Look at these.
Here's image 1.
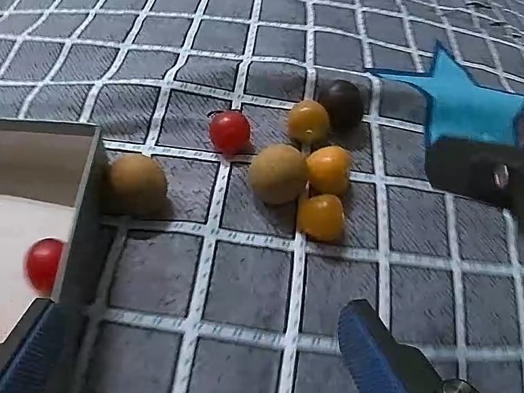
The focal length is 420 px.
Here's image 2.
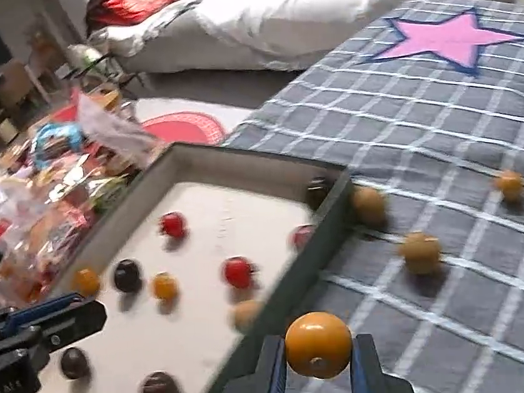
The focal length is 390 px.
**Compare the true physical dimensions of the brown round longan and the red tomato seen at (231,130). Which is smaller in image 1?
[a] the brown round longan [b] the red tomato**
[b] the red tomato

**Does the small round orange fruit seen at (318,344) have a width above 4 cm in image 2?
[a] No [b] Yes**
[a] No

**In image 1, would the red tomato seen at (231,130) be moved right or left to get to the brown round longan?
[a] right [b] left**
[b] left

